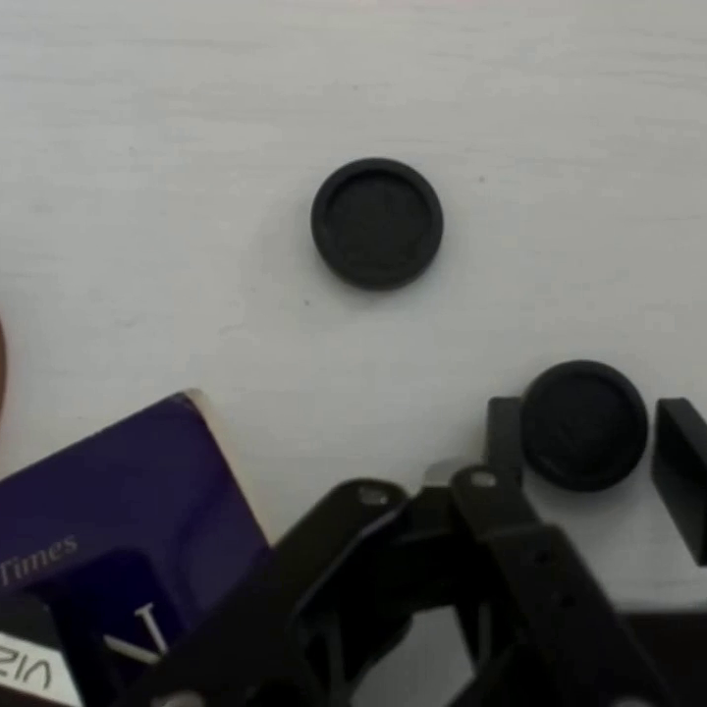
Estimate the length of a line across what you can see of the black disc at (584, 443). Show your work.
Actual size ≈ 3.0 cm
Edges: (584, 360), (584, 491)
Size in the image = 491 - 360 = 131 px
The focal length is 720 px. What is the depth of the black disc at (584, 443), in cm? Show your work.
Distance = focal length * actual size / size in the image = 720 * 3.0 / 131 = 16.5 cm
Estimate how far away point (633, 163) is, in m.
0.185
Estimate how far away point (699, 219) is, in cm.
18.5
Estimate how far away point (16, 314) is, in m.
0.165
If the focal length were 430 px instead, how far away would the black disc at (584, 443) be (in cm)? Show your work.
Distance = focal length * actual size / size in the image = 430 * 3.0 / 131 = 9.8 cm
